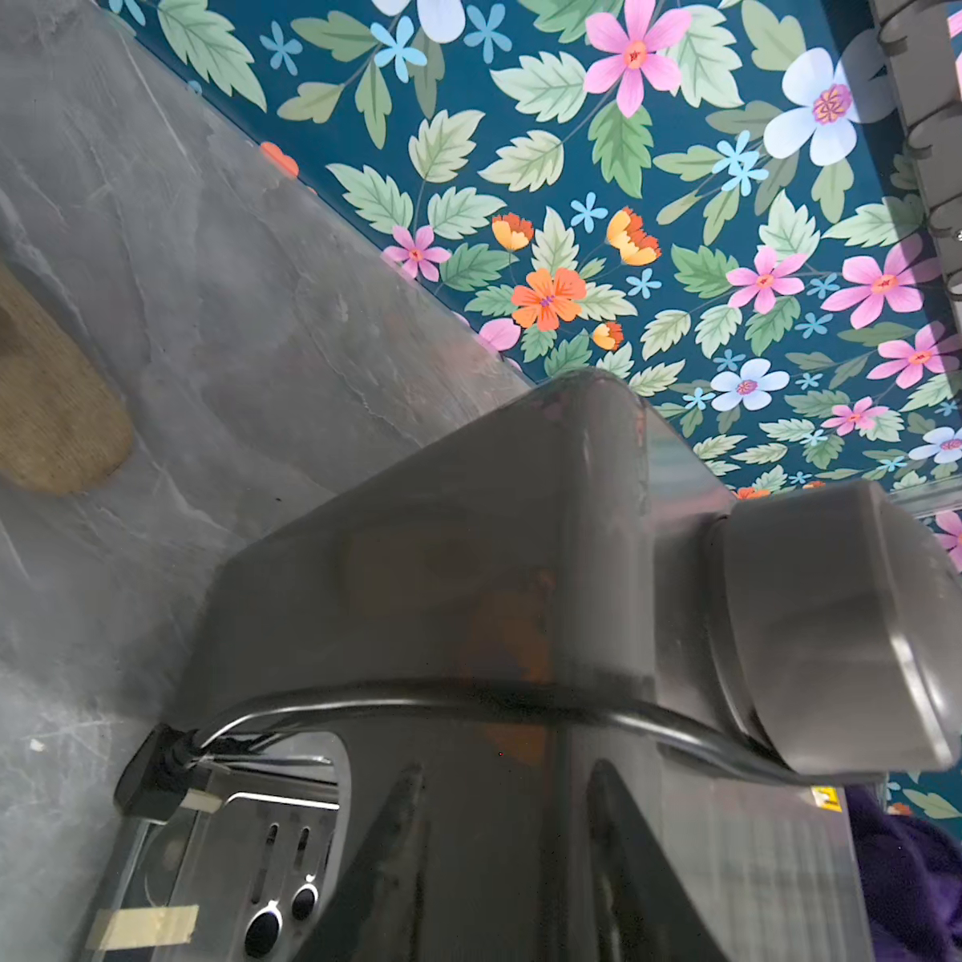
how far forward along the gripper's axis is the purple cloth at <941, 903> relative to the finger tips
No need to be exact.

6 cm

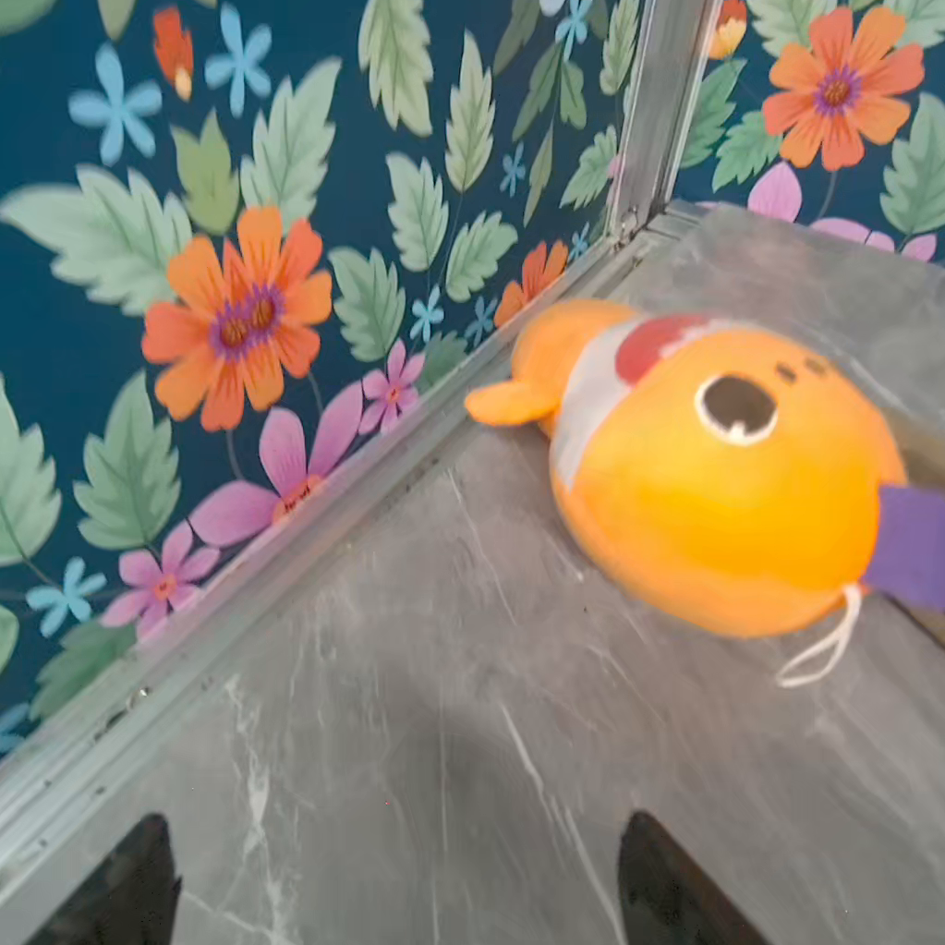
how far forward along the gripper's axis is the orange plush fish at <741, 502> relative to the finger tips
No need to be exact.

11 cm

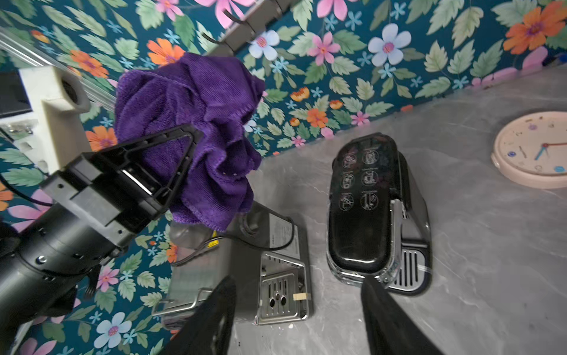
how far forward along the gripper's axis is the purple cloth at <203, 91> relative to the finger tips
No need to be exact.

12 cm

